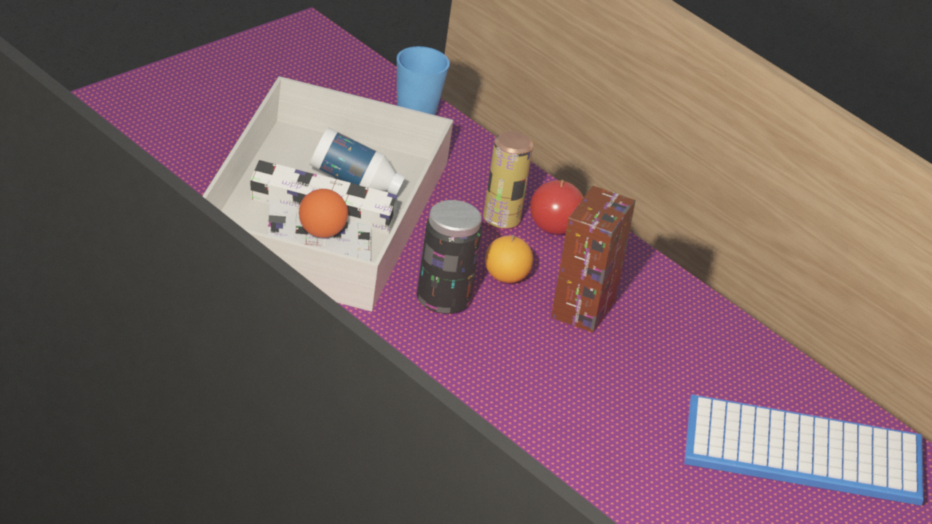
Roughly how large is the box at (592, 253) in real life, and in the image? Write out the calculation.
Real span ≈ 18.8 cm
Opposite edges: (578, 327), (605, 190)
Apparent span = √((605 − 578)² + (327 − 190)²) = 140 px
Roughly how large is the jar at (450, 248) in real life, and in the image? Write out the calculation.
Real span ≈ 15.2 cm
Opposite edges: (440, 313), (458, 201)
Apparent span = √((458 − 440)² + (313 − 201)²) = 113 px
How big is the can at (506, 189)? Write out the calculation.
Real span ≈ 13.9 cm
Opposite edges: (500, 228), (515, 132)
Apparent span = √((515 − 500)² + (228 − 132)²) = 97 px
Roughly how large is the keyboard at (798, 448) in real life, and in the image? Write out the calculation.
Real span ≈ 30.0 cm
Opposite edges: (688, 429), (921, 470)
Apparent span = √((921 − 688)² + (470 − 429)²) = 237 px
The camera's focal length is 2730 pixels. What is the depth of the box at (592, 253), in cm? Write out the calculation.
Depth = focal length × real span / apparent span = 2730 × 18.8 / 140 = 366.6 cm
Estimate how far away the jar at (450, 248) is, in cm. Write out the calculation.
Depth = focal length × real span / apparent span = 2730 × 15.2 / 113 = 367.2 cm
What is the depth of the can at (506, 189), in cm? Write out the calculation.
Depth = focal length × real span / apparent span = 2730 × 13.9 / 97 = 391.2 cm
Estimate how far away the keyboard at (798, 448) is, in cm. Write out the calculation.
Depth = focal length × real span / apparent span = 2730 × 30.0 / 237 = 345.6 cm
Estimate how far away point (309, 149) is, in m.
3.887
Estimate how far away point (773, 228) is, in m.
4.076
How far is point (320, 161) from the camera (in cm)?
376.7
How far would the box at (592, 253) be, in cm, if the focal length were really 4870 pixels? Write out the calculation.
Depth = focal length × real span / apparent span = 4870 × 18.8 / 140 = 654.0 cm
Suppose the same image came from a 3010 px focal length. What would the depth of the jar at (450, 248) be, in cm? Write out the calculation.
Depth = focal length × real span / apparent span = 3010 × 15.2 / 113 = 404.9 cm
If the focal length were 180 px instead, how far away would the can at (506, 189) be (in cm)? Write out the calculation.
Depth = focal length × real span / apparent span = 180 × 13.9 / 97 = 25.8 cm
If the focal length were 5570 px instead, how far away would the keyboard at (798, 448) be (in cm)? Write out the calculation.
Depth = focal length × real span / apparent span = 5570 × 30.0 / 237 = 705.1 cm
